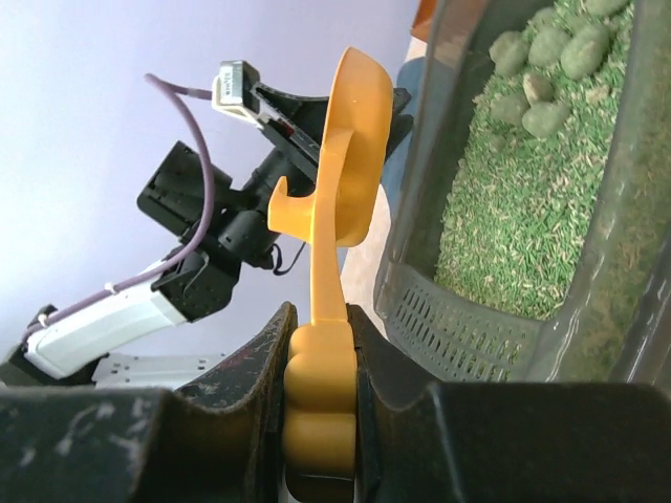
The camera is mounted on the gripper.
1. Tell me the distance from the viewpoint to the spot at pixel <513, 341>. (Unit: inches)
I'd estimate 9.1in.
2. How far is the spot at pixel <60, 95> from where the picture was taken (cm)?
It's about 68.7cm away.
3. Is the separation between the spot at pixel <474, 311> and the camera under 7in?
no
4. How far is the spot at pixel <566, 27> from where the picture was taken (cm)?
The depth is 32.0cm.
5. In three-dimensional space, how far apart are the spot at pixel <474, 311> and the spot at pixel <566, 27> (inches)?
It comes to 9.4in.
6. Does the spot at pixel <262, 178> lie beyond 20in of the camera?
no
